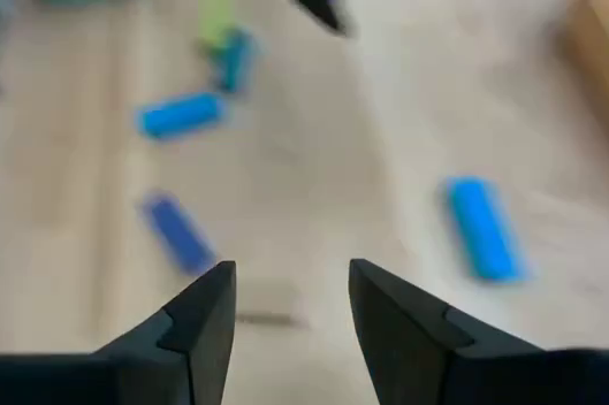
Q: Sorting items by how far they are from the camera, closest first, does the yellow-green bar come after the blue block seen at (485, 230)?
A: yes
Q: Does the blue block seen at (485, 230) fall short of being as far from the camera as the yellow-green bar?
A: yes
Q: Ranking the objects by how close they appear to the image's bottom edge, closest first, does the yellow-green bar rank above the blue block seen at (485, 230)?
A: no
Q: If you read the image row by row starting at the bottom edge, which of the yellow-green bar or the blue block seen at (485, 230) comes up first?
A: the blue block
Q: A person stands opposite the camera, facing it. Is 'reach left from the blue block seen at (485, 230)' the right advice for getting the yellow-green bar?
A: no
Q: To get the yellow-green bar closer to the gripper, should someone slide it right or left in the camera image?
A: right
